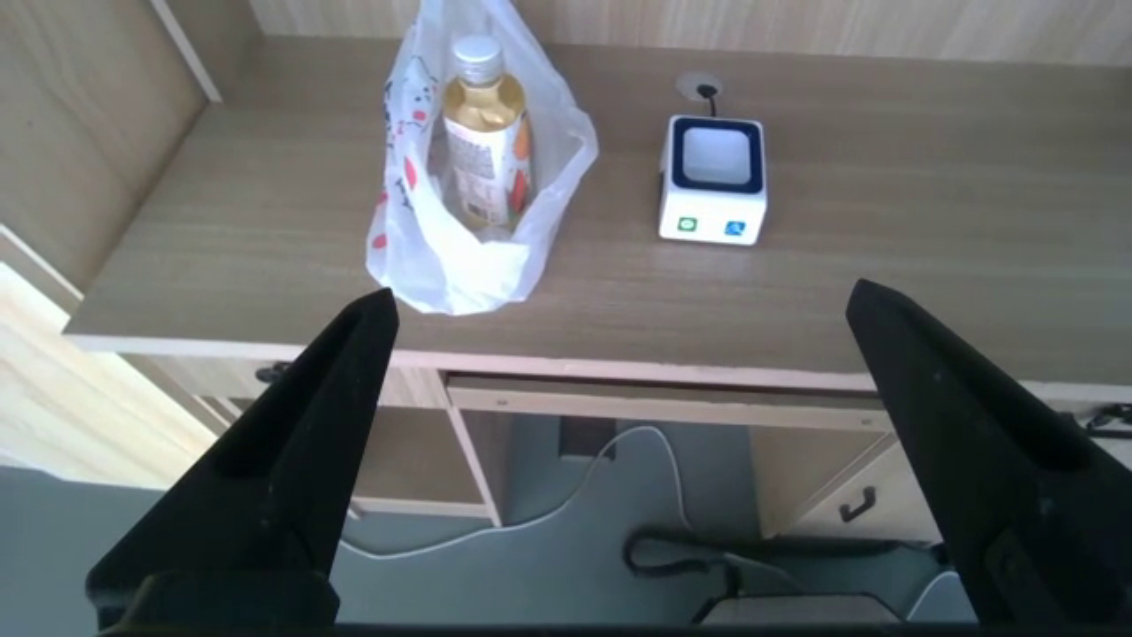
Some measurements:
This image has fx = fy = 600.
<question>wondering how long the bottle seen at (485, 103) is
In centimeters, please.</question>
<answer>Roughly 17.0 cm</answer>
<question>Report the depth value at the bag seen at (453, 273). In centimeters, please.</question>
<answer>Roughly 47.8 cm</answer>
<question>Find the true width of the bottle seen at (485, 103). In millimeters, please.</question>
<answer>Roughly 67 mm</answer>
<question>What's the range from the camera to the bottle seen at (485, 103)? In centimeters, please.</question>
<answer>Roughly 47.6 cm</answer>
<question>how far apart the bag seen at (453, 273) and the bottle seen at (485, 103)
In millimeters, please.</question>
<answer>Roughly 139 mm</answer>
